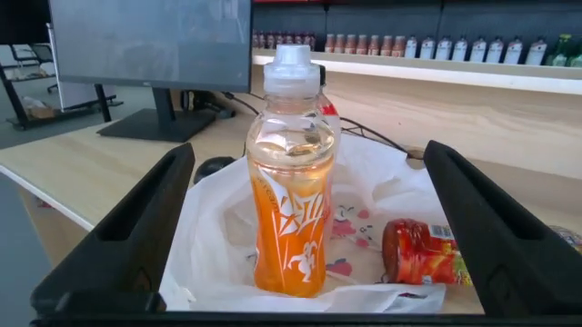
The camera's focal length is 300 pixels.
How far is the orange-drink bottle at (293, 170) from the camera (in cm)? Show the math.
Real size ≈ 6.5 cm
Endpoints: (249, 166), (331, 174)
Apparent size = √((331 − 249)² + (174 − 166)²) = 82 px
Depth = focal length × real size / apparent size = 300 × 6.5 / 82 = 23.8 cm
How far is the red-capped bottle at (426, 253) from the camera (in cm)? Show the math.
Real size ≈ 6.0 cm
Endpoints: (426, 223), (426, 283)
Apparent size = 283 − 223 = 60 px
Depth = focal length × real size / apparent size = 300 × 6.0 / 60 = 30.0 cm
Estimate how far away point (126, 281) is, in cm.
7.1
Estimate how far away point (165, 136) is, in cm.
70.3
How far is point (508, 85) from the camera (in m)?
0.45
